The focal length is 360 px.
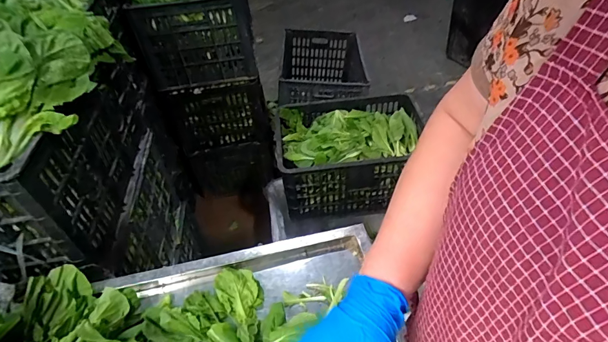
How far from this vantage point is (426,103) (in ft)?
6.69

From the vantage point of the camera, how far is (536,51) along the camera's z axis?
209 millimetres

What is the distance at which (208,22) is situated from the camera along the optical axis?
1019 millimetres

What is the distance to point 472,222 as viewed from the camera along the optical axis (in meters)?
0.23

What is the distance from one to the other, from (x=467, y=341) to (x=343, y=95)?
110.7 cm

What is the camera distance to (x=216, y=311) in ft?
1.70

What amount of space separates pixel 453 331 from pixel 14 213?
23.14 inches

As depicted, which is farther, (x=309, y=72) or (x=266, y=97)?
(x=266, y=97)

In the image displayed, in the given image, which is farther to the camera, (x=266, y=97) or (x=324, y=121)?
(x=266, y=97)

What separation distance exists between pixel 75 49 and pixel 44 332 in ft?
1.41

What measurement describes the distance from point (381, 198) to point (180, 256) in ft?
2.18

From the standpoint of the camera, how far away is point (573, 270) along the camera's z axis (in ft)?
0.55

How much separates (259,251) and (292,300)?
9.5 centimetres

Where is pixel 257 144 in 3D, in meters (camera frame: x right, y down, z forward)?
(-0.180, -0.101, 1.393)

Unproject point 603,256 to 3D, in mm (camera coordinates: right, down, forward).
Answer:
(133, 38, 160)

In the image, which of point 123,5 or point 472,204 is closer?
point 472,204

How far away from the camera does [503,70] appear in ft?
0.75

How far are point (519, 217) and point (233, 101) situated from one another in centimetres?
112.6

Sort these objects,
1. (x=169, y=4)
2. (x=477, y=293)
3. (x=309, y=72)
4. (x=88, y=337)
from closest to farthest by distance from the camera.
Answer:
(x=477, y=293) → (x=88, y=337) → (x=169, y=4) → (x=309, y=72)

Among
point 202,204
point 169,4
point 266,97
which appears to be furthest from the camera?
point 266,97

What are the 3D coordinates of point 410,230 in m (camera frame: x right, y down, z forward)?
(0.099, 0.055, 0.335)

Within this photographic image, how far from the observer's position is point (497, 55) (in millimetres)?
281

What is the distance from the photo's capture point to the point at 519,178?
0.679ft
